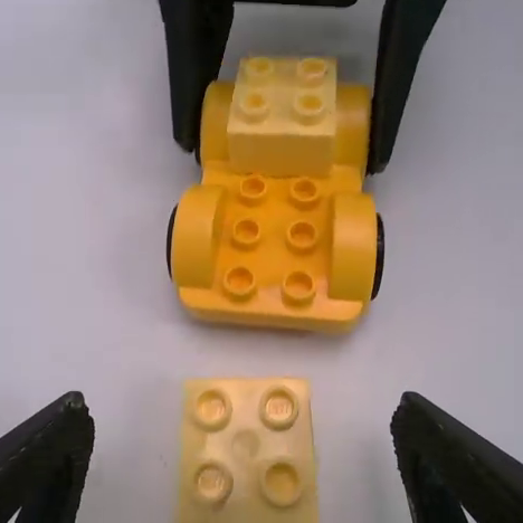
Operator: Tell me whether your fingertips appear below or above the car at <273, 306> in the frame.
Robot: below
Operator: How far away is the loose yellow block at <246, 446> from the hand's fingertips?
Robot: approx 0.012 meters
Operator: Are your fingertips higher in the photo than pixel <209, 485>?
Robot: yes
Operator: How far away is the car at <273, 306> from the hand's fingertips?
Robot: approx 0.035 meters
